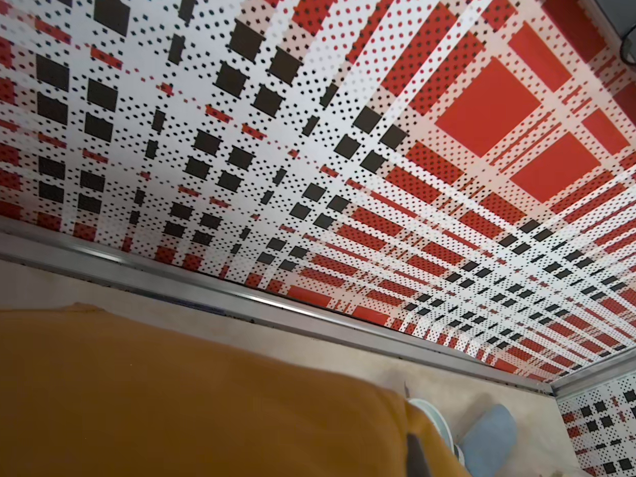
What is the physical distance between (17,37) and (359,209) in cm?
29.6

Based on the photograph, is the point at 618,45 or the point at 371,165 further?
the point at 371,165

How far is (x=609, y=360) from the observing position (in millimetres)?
648

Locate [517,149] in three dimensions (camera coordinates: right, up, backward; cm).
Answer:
(20.3, 8.5, -32.3)

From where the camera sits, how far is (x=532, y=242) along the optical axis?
42.8 centimetres

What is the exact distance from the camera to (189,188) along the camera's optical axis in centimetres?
39.3

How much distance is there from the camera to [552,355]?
26.09 inches

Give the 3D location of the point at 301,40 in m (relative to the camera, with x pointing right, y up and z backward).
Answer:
(-0.009, 0.139, -0.273)

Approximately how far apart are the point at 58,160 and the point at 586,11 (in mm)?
464

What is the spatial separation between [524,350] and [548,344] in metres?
0.049

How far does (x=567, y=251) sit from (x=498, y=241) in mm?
112

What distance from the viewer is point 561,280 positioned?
1.593 feet

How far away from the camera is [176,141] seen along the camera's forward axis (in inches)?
13.78

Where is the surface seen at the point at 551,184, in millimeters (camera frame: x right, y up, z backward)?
(264, 58, -351)

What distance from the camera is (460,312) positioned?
1.870 feet

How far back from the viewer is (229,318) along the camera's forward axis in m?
0.444

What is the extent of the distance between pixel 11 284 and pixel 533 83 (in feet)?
1.623

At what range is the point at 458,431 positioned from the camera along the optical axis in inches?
20.03

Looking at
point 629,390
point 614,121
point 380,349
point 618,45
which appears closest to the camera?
point 618,45

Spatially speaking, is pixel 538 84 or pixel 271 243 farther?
pixel 271 243

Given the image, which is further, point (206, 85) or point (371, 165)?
point (371, 165)

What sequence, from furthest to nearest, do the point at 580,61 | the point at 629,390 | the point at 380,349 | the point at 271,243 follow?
the point at 629,390
the point at 380,349
the point at 271,243
the point at 580,61

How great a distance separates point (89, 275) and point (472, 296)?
0.507 meters
